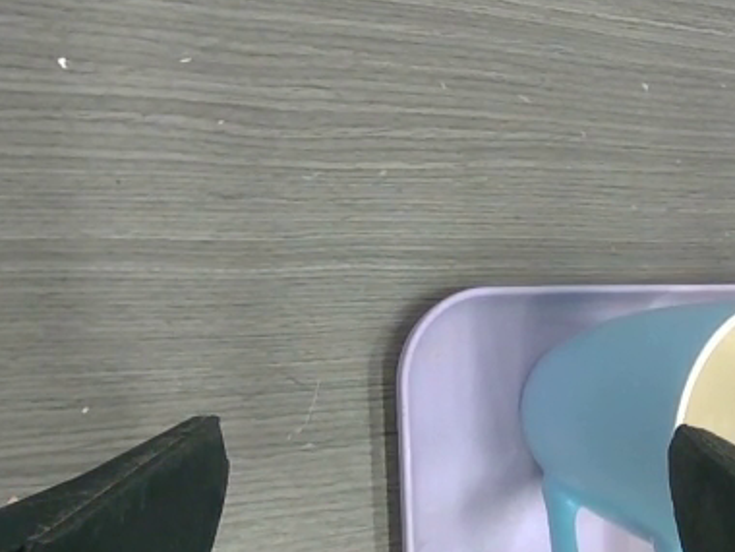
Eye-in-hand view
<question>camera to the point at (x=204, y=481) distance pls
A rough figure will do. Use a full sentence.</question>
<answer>The point at (x=204, y=481) sits 14 centimeters from the camera.</answer>
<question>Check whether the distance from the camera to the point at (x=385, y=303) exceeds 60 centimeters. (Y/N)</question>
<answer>N</answer>
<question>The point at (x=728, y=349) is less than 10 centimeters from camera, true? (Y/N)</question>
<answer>N</answer>
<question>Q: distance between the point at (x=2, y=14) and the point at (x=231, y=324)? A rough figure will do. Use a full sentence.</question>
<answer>The point at (x=231, y=324) lies at a distance from the point at (x=2, y=14) of about 11 centimeters.</answer>
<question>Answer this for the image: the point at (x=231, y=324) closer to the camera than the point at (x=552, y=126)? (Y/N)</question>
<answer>Y</answer>
